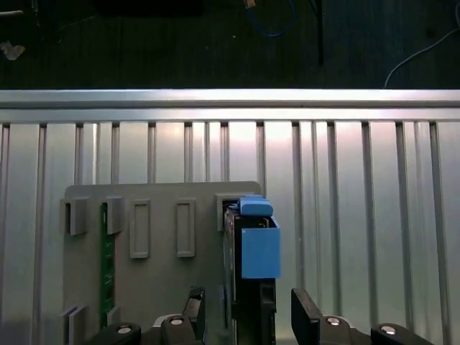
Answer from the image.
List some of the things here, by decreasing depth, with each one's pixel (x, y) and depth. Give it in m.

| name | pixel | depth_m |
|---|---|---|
| gray plastic holder | [168, 238] | 0.294 |
| green circuit board | [107, 272] | 0.277 |
| gray plastic holder | [73, 216] | 0.272 |
| gray plastic holder | [75, 318] | 0.270 |

